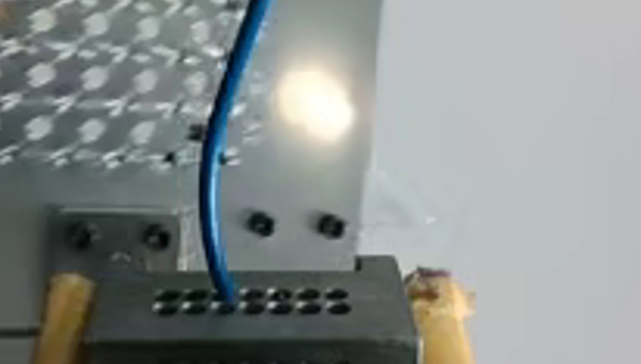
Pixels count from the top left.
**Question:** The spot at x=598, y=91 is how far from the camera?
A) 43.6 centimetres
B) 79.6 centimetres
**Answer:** A) 43.6 centimetres

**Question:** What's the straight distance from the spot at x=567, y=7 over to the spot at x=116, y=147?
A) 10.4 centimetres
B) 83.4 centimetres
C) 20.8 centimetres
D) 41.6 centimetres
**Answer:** C) 20.8 centimetres

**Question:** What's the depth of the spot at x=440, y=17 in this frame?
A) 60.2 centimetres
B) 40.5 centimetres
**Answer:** B) 40.5 centimetres

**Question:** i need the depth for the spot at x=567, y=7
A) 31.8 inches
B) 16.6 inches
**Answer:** B) 16.6 inches

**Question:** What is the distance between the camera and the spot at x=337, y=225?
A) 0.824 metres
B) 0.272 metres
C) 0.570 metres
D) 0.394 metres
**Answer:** D) 0.394 metres

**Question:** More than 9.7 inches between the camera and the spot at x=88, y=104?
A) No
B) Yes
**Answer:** B) Yes

